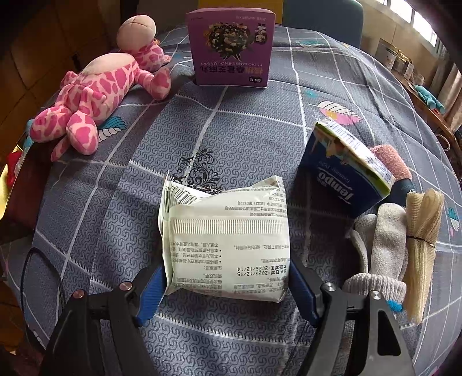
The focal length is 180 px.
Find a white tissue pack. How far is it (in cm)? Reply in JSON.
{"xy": [228, 237], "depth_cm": 10.0}
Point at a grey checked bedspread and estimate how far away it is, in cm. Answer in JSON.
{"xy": [245, 130], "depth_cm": 17.0}
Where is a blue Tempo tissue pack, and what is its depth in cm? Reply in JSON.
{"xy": [344, 171], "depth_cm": 10.7}
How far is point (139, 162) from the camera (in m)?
0.140
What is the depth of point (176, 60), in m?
0.277
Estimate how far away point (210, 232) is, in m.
0.100
